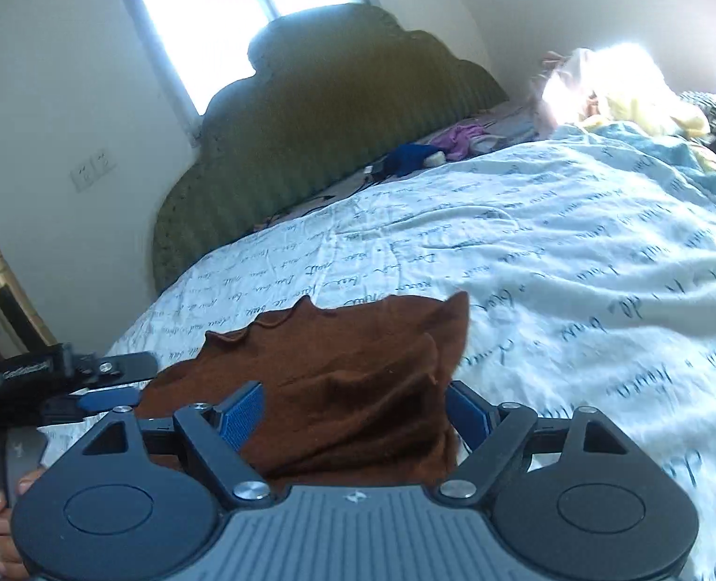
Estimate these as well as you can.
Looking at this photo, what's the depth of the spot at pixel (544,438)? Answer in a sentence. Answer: Measured from the camera, the spot at pixel (544,438) is 3.1 inches away.
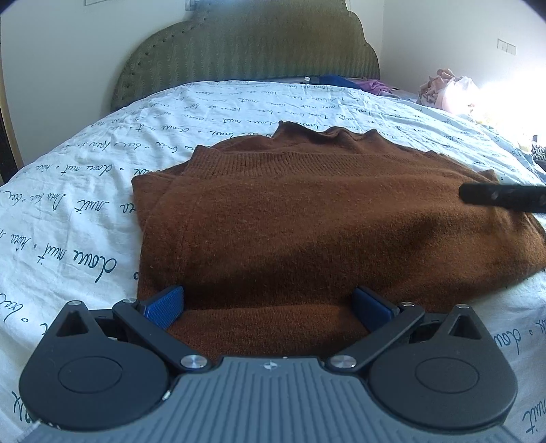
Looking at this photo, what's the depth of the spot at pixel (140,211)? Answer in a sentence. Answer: Measured from the camera, the spot at pixel (140,211) is 7.4 inches away.
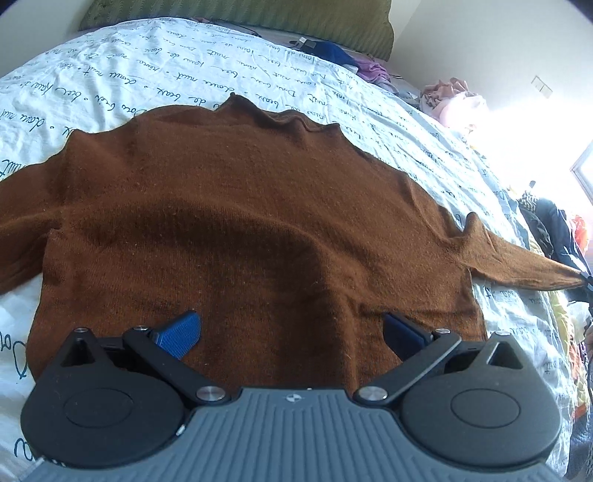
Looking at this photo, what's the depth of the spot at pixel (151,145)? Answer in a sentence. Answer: Measured from the camera, the spot at pixel (151,145) is 8.3 inches away.
